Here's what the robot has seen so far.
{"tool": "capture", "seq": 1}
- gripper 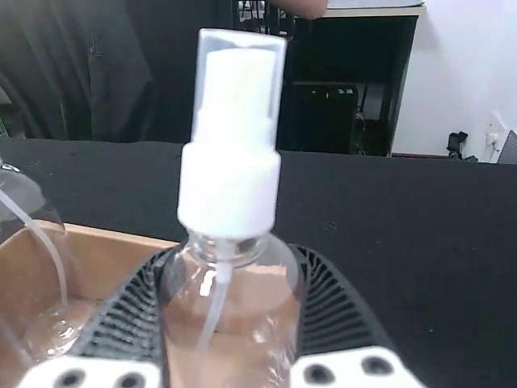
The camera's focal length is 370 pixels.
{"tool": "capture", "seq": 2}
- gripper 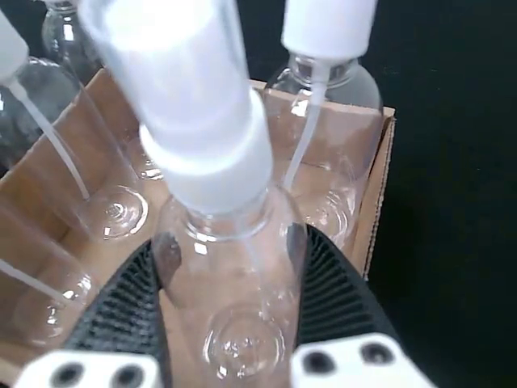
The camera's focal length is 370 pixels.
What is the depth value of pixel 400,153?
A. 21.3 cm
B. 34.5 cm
A. 21.3 cm
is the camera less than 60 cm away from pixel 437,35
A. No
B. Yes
B. Yes
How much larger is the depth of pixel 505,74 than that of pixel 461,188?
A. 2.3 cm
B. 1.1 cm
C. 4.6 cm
C. 4.6 cm
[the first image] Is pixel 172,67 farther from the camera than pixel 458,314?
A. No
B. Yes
B. Yes
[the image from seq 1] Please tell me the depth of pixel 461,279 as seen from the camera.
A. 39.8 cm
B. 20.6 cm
B. 20.6 cm
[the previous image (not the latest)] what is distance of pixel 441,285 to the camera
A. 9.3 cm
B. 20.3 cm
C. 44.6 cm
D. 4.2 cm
B. 20.3 cm
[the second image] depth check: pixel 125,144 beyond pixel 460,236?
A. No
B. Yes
B. Yes
